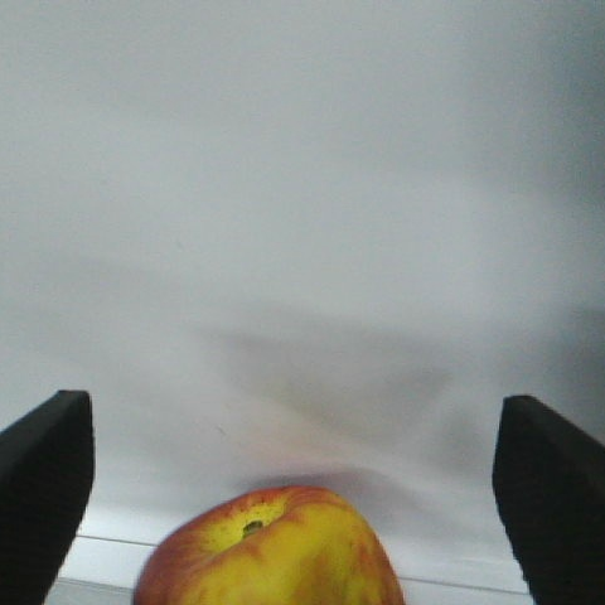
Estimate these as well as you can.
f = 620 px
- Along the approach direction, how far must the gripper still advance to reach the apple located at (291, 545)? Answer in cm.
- In the pointing direction, the distance still to close between the jaws and the apple located at (291, 545) is 2.8 cm.
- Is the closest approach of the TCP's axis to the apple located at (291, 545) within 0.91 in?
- no
